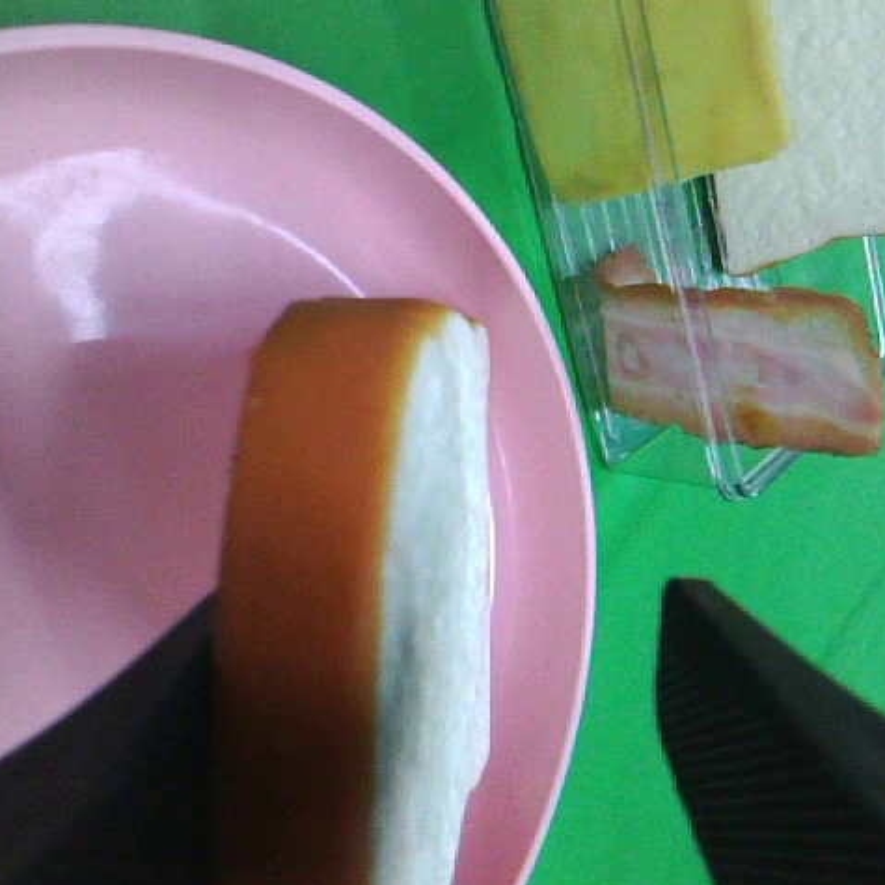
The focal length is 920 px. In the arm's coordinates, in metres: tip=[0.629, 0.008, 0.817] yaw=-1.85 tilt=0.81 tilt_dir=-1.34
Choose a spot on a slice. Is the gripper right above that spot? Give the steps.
Slice: pixel (358, 595)
Going straight down, the gripper lands at: (157, 561)
Error right in the picture: about -0.032 m, ignoring height (the point only appears right of the landing spot because of the viewpoint)
Error up in the picture: about 0.014 m, ignoring height (the point only appears below the landing spot because of the viewpoint)
Picture right, in the arm's axes = (cos(yaw), sin(yaw)) = (cos(-1.85), sin(-1.85)) = (-0.276, -0.961)
Picture up, in the arm's axes = (-sin(yaw), cos(yaw)) = (0.961, -0.276)
Move = error right * picture right + error up * picture up = -0.032 * (-0.276, -0.961) + 0.014 * (0.961, -0.276) = (0.022, 0.027) m
Target = tip + move = (0.629, 0.008) + (0.022, 0.027) = (0.651, 0.035) m
Distance to move = sqrt(0.022^2 + 0.027^2) = 0.035 m
Lined up (within 0.02 m)? 0.035 >= 0.02, so no
